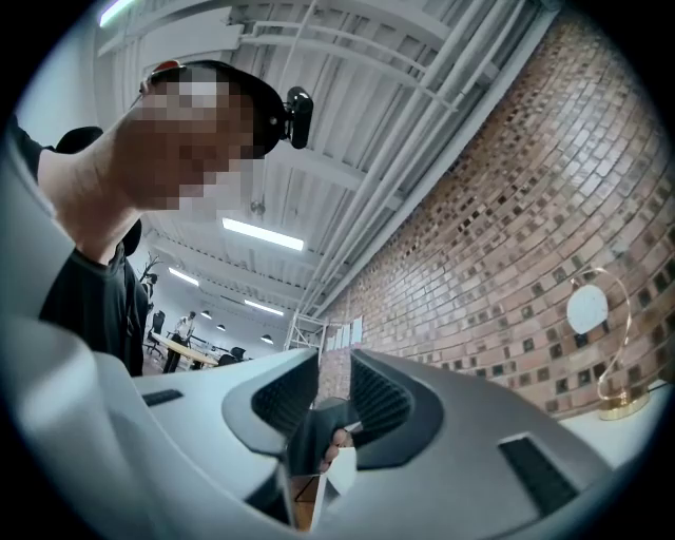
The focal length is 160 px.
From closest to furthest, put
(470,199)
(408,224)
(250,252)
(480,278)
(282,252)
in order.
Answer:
1. (480,278)
2. (470,199)
3. (408,224)
4. (282,252)
5. (250,252)

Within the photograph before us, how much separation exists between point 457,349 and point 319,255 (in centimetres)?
269.1

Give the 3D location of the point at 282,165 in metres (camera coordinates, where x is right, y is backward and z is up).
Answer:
(-0.699, -1.801, 1.324)

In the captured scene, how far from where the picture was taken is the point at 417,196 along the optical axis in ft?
4.621

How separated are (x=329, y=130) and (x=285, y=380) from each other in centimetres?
208.4

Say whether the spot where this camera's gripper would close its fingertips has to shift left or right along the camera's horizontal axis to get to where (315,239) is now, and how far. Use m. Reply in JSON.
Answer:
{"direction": "left", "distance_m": 0.353}

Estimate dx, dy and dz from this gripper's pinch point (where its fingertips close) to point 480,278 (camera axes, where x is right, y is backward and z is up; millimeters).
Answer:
(721, -519, -7)

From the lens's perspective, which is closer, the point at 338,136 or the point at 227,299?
the point at 338,136

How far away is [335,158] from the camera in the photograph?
1.698m

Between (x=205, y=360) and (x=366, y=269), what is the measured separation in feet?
8.290

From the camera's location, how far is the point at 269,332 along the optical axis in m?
4.883

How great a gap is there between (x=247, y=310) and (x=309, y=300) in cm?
260.5

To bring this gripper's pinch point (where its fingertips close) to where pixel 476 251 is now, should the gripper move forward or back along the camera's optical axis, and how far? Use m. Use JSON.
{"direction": "forward", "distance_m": 0.583}

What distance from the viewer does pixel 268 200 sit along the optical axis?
2262 mm

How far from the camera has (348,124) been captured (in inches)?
54.04

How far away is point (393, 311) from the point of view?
1236 mm

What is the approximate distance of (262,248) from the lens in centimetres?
283.2

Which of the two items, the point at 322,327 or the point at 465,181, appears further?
the point at 322,327

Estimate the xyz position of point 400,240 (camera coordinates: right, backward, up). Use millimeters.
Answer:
(642, -1512, 259)

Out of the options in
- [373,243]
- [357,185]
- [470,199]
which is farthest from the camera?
[373,243]

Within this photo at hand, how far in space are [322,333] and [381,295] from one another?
1976mm

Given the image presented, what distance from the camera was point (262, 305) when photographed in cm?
445.3

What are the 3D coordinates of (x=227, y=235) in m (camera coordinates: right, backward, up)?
(-2.160, -2.774, 0.620)

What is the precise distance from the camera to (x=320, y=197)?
213.3 centimetres

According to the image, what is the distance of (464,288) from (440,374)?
901 mm

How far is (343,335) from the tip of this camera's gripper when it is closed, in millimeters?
2120

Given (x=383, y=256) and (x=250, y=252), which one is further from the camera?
(x=250, y=252)
